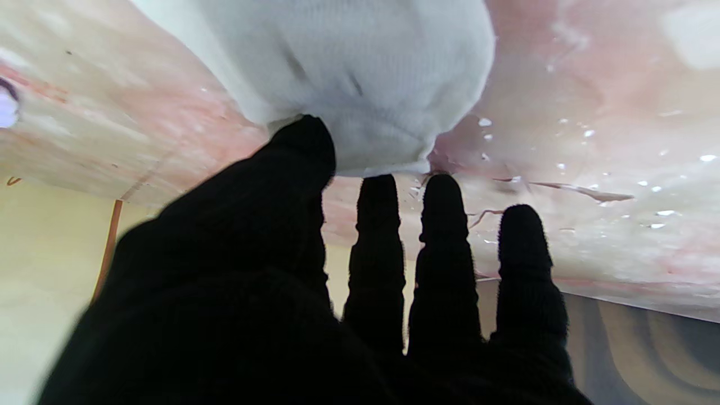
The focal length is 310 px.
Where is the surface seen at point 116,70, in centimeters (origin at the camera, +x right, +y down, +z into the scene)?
(-10.5, -5.4, 12.9)

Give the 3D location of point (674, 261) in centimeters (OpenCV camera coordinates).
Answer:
(20.0, 4.1, 19.4)

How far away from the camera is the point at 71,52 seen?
124 millimetres

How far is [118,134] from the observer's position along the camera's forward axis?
0.190 metres

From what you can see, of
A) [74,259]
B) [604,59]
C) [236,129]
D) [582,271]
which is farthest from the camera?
[74,259]

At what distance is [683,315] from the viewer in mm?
291

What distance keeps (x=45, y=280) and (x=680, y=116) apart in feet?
1.951

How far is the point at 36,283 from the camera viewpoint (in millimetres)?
383

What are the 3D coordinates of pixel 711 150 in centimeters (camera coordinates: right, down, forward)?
(11.7, -1.6, 10.0)

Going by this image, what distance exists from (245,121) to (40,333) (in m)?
0.440

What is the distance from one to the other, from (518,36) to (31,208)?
60.9 centimetres

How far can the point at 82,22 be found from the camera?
10.6 centimetres

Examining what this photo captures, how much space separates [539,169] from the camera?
0.129m

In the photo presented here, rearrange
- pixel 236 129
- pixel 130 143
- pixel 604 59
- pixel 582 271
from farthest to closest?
pixel 582 271 → pixel 130 143 → pixel 236 129 → pixel 604 59

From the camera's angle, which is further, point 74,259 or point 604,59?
point 74,259

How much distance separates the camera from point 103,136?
20.0cm

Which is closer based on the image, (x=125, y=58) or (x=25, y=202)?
(x=125, y=58)

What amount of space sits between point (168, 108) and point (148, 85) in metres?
0.016

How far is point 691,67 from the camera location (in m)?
0.076

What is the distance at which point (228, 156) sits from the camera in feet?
0.607

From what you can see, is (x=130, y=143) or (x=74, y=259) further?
(x=74, y=259)

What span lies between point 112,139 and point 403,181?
193 mm

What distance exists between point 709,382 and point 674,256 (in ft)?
0.665
